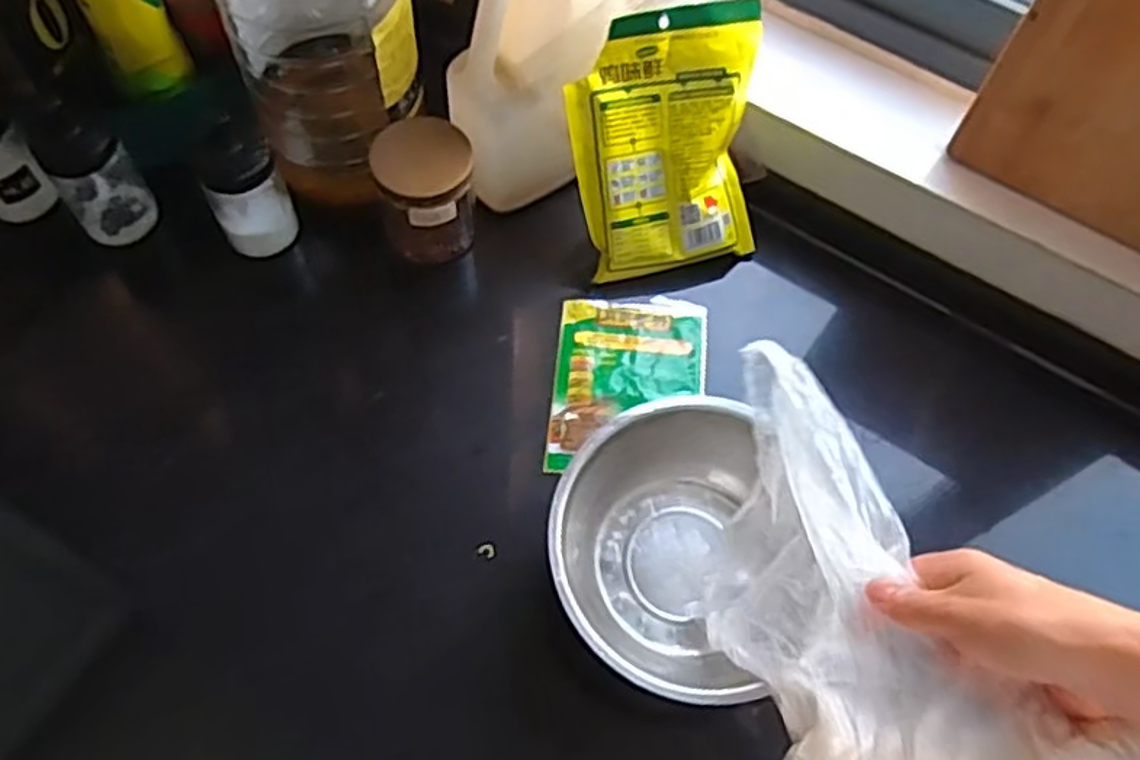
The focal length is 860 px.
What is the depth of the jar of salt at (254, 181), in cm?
72.3
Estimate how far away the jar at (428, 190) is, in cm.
74.2
